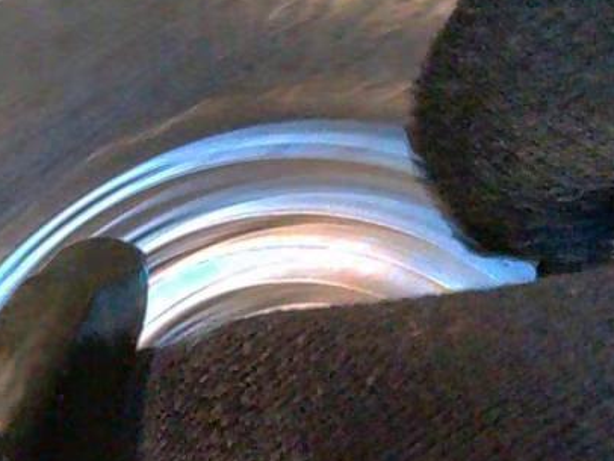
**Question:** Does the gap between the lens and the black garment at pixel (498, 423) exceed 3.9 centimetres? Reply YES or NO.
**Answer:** YES

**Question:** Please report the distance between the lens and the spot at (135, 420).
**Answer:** 7.1 centimetres

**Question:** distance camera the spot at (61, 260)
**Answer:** 8.4 centimetres

